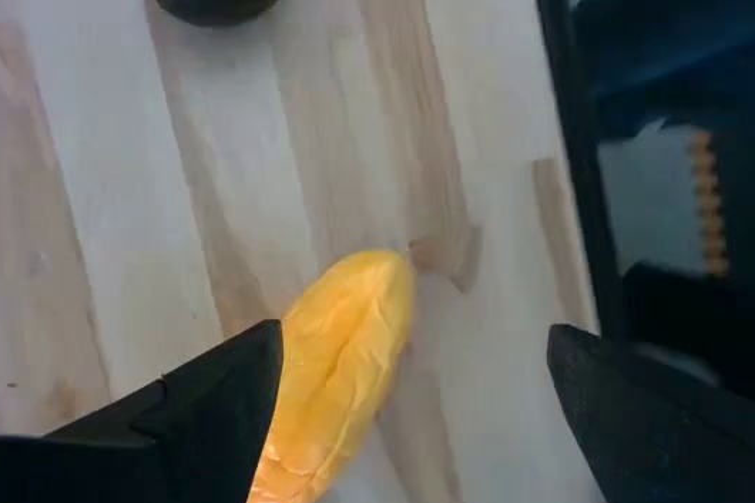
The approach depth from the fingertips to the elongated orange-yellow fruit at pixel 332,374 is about 38 millimetres.
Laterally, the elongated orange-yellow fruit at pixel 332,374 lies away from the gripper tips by 25 millimetres left.
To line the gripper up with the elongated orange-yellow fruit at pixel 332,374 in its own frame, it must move 34 millimetres down.
